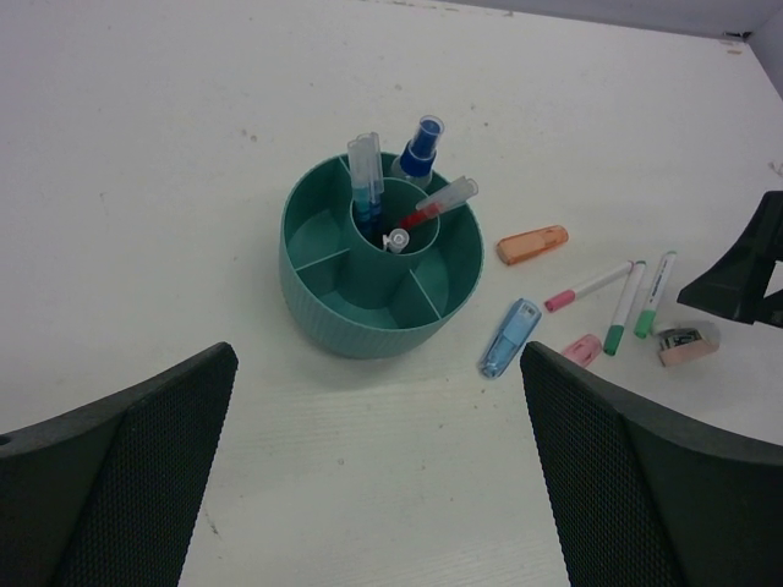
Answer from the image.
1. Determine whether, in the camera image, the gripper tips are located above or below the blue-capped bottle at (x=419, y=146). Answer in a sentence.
The gripper tips appear below the blue-capped bottle at (x=419, y=146) in the camera image.
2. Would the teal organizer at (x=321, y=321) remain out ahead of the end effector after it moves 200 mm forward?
No.
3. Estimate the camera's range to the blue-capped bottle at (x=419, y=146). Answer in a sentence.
The distance from the camera to the blue-capped bottle at (x=419, y=146) is 316 mm.
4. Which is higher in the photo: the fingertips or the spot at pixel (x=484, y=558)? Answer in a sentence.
In the photo, the fingertips appear higher than the spot at pixel (x=484, y=558).
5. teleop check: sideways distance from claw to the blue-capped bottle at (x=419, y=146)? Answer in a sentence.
Seen from the wrist camera, the blue-capped bottle at (x=419, y=146) is offset from the fingertips by 23 mm to the right.
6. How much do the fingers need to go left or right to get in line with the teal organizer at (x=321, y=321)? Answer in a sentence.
For the fingers to line up with the teal organizer at (x=321, y=321), the hand should shift 45 mm to the left.
